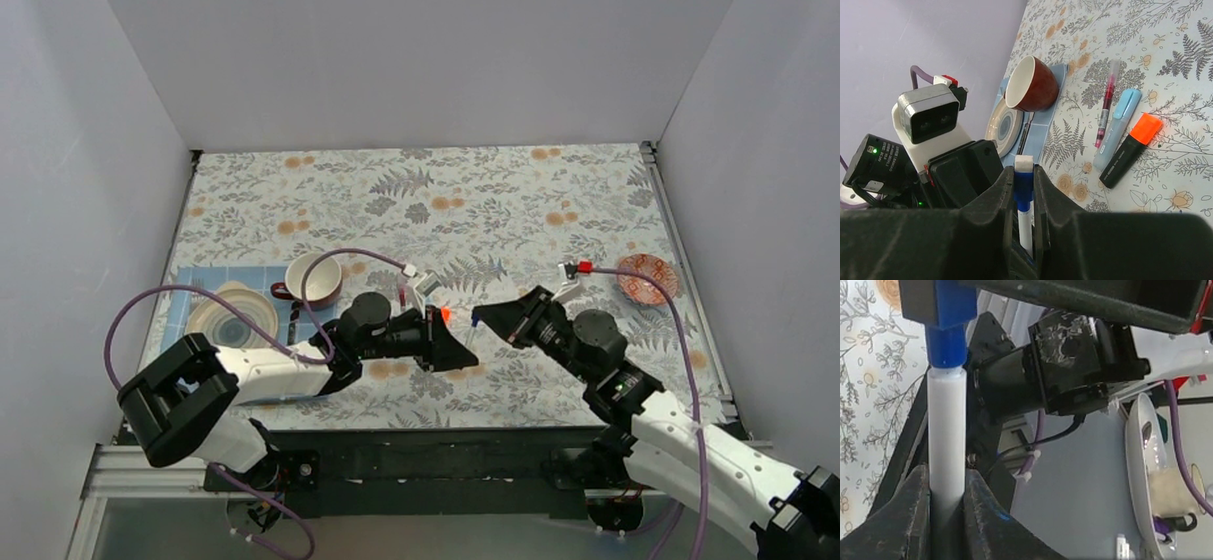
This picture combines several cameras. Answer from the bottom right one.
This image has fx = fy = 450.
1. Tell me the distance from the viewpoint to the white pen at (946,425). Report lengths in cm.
Close to 10.4cm.
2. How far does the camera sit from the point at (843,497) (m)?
That's 0.268m.
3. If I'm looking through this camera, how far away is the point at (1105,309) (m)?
That's 0.112m.
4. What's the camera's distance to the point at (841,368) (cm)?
Somewhere near 29.2cm.
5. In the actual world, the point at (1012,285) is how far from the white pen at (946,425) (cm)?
It's about 3.5cm.
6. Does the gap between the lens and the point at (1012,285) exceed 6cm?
Yes
